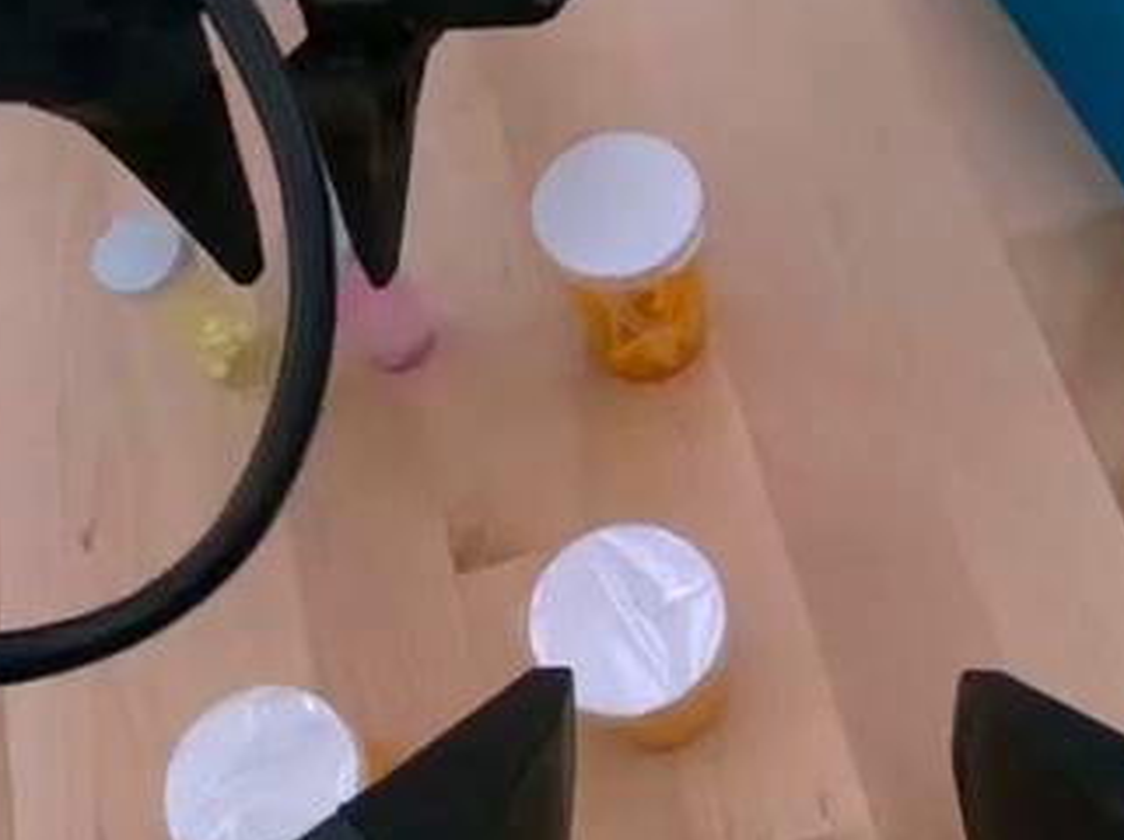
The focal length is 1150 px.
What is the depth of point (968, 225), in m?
0.362
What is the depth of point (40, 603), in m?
0.349
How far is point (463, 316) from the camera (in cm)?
36.9
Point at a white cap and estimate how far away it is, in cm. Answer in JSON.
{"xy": [264, 771], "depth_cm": 25.3}
